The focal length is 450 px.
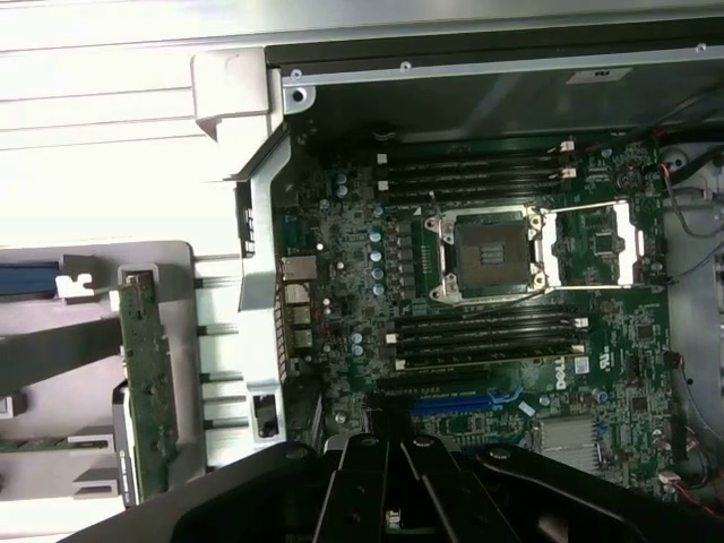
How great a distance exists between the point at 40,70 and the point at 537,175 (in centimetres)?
41.4

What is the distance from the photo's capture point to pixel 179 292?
36.0 cm

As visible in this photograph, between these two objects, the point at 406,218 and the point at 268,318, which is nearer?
the point at 268,318

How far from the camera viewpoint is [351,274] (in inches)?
13.82

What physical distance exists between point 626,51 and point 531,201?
0.154m

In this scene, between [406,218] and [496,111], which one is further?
[406,218]

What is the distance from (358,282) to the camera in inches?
13.83

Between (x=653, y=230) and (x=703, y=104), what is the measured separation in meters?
0.100

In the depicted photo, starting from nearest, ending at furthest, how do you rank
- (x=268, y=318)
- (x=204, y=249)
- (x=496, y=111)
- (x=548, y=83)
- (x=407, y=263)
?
(x=268, y=318)
(x=548, y=83)
(x=496, y=111)
(x=407, y=263)
(x=204, y=249)

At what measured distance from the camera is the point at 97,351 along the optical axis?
0.331m

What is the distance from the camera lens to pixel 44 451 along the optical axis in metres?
0.339

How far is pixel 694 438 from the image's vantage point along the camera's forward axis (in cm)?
36.0

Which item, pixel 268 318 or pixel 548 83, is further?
pixel 548 83

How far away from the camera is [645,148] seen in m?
0.355

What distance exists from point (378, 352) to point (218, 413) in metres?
0.145

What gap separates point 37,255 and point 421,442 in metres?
0.381

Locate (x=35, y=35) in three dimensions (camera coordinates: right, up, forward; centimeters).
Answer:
(-26.8, 19.9, 36.3)

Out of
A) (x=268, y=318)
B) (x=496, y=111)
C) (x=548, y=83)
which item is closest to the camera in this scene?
(x=268, y=318)

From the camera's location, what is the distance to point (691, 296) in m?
0.373

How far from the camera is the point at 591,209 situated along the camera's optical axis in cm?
35.4

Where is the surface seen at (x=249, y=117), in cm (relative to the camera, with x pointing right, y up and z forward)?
(-5.1, 7.3, 20.2)

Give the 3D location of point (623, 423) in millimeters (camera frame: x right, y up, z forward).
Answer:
(214, -119, 359)

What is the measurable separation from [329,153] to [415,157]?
0.220 feet
